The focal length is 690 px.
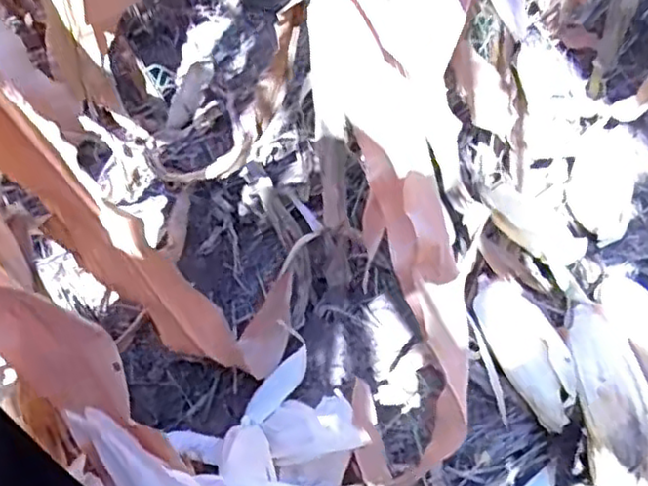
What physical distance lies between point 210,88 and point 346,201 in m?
0.523

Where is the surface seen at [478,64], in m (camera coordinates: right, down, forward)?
(0.187, -0.215, 0.838)

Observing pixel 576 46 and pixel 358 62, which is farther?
pixel 576 46

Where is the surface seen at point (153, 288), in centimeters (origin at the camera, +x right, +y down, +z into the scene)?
(-16.2, 4.3, 65.3)

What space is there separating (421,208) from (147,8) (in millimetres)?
1003

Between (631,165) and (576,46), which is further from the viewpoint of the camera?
(576,46)

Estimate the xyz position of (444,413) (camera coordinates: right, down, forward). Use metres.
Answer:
(0.111, 0.157, 0.641)

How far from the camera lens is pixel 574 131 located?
110.7cm

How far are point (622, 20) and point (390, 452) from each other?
737mm

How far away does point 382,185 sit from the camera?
1.869ft

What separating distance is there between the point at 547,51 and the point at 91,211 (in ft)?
2.845

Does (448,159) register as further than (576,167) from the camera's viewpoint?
No

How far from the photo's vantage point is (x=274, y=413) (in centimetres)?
81.9

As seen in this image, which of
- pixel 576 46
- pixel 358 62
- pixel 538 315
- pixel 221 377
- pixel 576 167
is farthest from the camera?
pixel 576 46

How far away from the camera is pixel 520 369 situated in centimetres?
77.4

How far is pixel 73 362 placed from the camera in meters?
0.524

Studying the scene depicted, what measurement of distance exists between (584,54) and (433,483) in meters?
0.812

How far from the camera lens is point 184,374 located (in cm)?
87.3

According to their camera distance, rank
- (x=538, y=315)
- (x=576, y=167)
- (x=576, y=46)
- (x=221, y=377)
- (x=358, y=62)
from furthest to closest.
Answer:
(x=576, y=46), (x=576, y=167), (x=221, y=377), (x=538, y=315), (x=358, y=62)

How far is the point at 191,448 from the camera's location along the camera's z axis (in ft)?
2.530

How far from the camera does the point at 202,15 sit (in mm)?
1378

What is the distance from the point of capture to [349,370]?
0.861 m

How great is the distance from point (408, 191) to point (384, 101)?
16.8 centimetres
